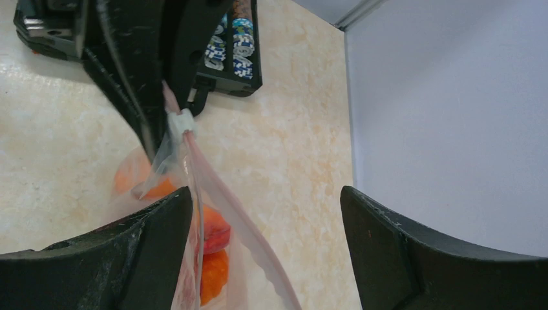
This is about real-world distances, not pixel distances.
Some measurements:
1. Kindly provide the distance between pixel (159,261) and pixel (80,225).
approx. 12.5 inches
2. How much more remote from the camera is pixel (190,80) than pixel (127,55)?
approx. 1.1 inches
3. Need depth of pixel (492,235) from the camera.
approx. 17.8 inches
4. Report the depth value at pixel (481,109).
approx. 19.7 inches
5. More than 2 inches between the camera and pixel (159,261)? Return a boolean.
true
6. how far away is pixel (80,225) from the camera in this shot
approx. 13.6 inches
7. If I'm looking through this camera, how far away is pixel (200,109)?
approx. 18.0 inches
